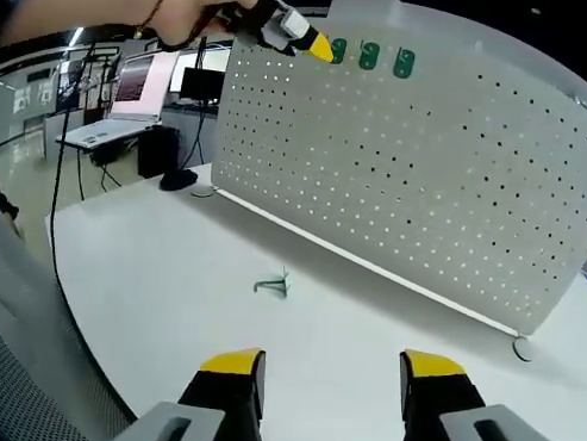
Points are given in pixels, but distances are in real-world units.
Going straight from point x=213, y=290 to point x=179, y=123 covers 2564 millimetres.
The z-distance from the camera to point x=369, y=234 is 373 millimetres.
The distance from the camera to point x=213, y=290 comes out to 293 millimetres.
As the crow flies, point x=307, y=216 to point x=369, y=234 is 111 millimetres.
